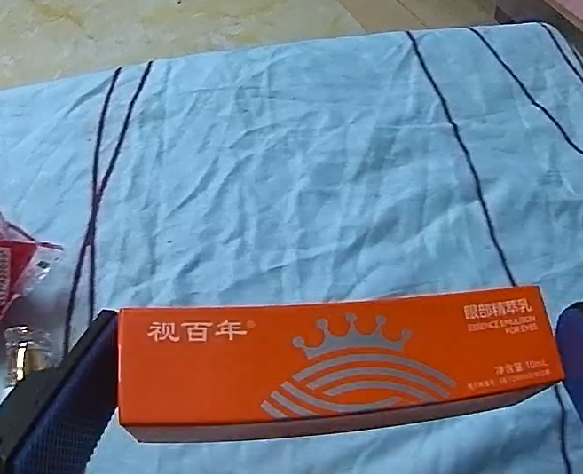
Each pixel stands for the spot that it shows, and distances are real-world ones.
What's the distance between the spot at pixel x=313, y=140 and the spot at pixel x=247, y=52?
=> approx. 2.7 inches
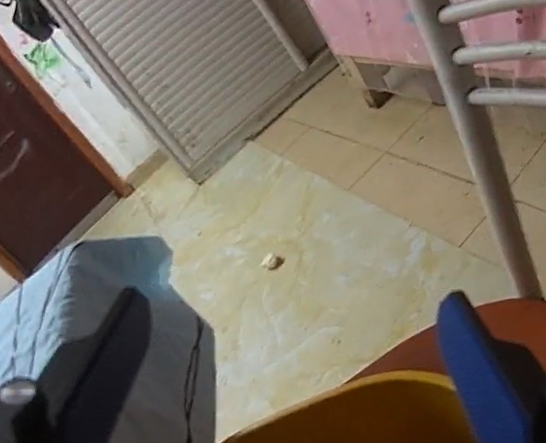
What's the distance between the spot at pixel x=333, y=210 and the spot at pixel x=169, y=367?
=> approx. 45.7 inches
